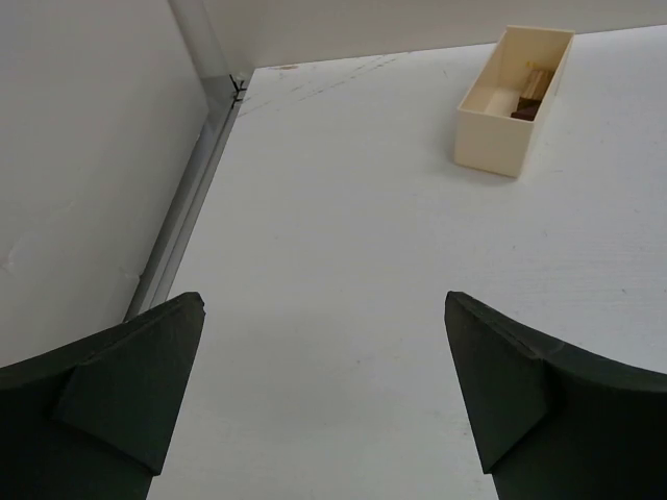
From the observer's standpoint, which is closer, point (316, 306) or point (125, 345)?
point (125, 345)

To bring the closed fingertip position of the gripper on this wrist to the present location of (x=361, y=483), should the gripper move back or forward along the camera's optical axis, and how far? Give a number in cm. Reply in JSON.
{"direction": "forward", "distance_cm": 13.0}

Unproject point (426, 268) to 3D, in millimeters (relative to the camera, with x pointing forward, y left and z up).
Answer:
(373, -83, -11)

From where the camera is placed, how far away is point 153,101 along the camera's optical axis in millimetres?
537

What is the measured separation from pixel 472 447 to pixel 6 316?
374 millimetres

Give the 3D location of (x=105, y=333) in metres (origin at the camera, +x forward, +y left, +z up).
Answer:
(0.102, 0.058, -0.020)

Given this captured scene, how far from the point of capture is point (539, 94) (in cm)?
44.9

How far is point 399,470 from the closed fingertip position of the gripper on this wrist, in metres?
0.193

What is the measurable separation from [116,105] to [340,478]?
452 millimetres

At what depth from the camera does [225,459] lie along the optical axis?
0.304 meters

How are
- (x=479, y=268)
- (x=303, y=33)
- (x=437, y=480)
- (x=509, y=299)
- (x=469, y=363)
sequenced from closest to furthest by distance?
(x=469, y=363), (x=437, y=480), (x=509, y=299), (x=479, y=268), (x=303, y=33)

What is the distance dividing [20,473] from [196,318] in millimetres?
81

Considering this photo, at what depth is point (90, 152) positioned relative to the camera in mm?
420

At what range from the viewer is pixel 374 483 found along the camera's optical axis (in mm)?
279

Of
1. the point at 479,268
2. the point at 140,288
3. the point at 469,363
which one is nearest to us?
the point at 469,363

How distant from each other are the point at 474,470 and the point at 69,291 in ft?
1.268

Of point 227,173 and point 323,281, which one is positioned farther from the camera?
point 227,173

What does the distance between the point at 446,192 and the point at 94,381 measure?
388mm

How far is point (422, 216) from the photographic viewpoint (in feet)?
1.346

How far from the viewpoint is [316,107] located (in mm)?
551

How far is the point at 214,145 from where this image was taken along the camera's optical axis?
1.807ft

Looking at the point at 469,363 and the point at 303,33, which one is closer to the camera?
the point at 469,363

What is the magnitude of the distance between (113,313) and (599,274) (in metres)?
0.484

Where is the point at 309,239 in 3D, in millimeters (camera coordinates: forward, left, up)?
(417, 28, 17)

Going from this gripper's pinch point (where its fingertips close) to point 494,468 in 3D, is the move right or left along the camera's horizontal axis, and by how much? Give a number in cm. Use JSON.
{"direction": "right", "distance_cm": 4.7}

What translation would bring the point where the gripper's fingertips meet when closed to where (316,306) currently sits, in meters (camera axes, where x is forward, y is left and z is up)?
(0.220, 0.012, -0.030)

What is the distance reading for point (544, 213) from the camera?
1.273 feet
